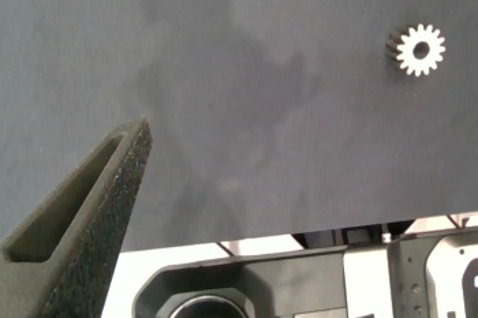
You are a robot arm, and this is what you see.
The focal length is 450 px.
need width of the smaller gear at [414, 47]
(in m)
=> 0.043 metres.
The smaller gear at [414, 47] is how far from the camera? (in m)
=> 0.370 metres.
